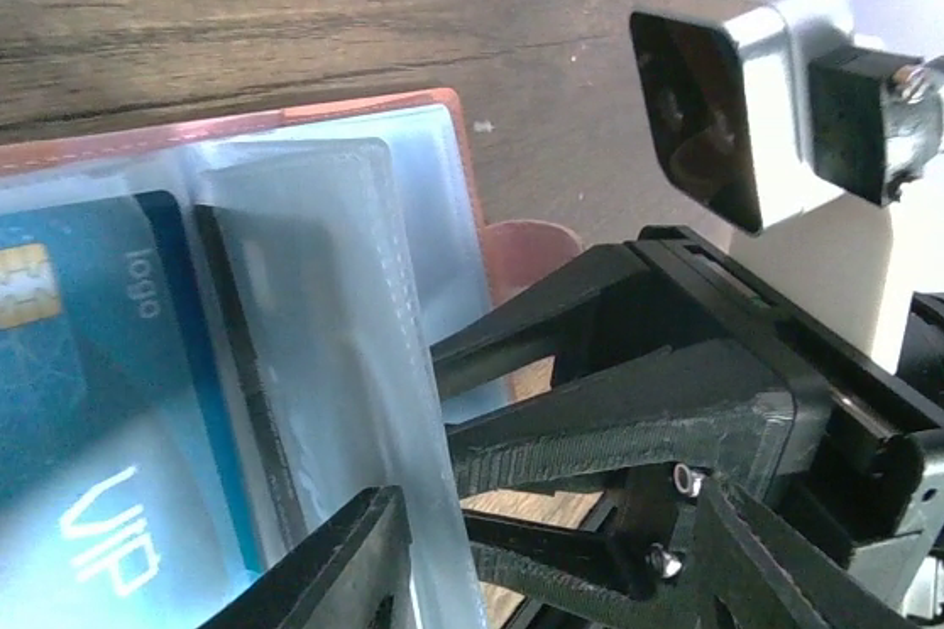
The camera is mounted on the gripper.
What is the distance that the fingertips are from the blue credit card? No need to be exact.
The fingertips are 71 millimeters from the blue credit card.
